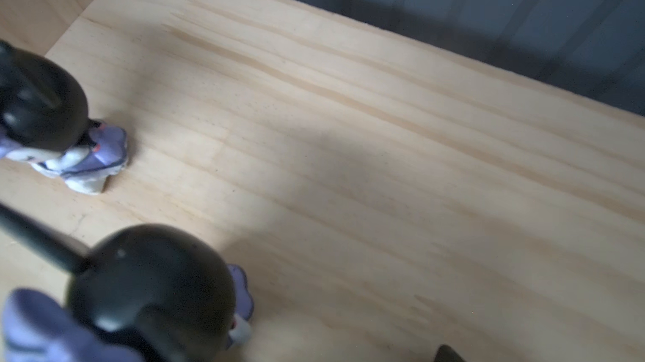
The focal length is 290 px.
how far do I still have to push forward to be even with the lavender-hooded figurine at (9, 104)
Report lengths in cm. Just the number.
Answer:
2.5
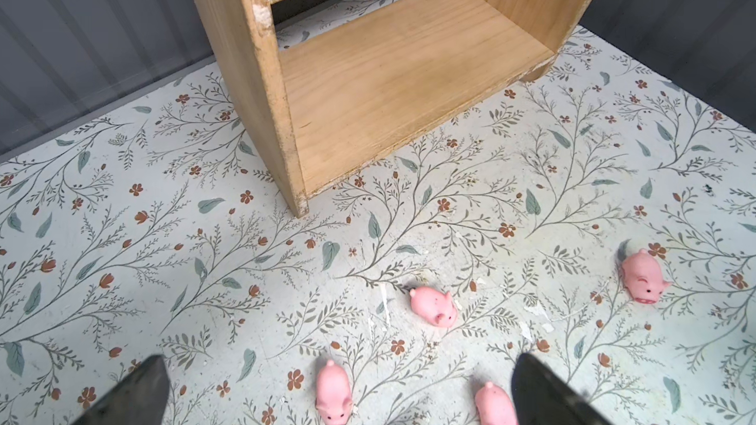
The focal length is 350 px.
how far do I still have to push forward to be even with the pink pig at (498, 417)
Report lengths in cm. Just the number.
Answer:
11.6
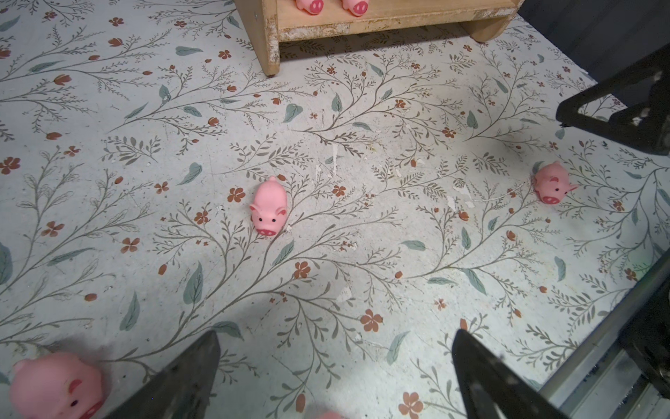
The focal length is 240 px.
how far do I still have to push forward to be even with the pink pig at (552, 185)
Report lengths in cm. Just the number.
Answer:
19.7
